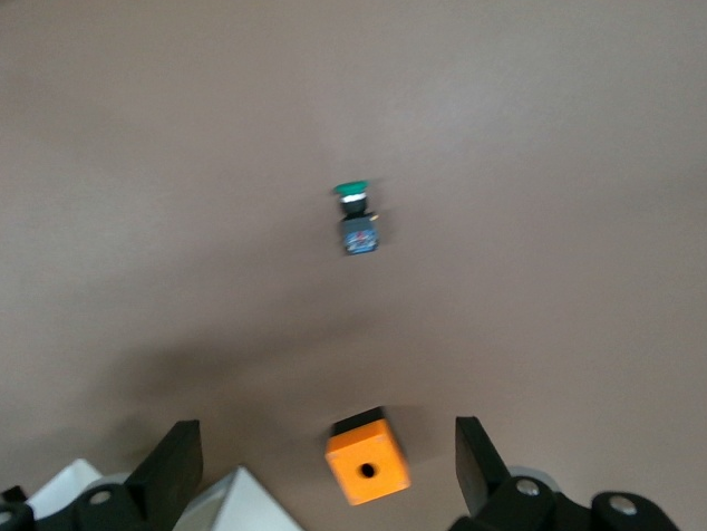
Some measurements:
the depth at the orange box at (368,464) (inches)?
Looks like 20.3 inches.

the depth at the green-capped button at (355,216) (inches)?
Looks like 19.0 inches.

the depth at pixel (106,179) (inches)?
Looks like 20.2 inches.

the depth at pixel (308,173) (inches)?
Looks like 19.6 inches.

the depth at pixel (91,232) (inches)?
Looks like 20.8 inches.

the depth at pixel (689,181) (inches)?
Looks like 18.6 inches.

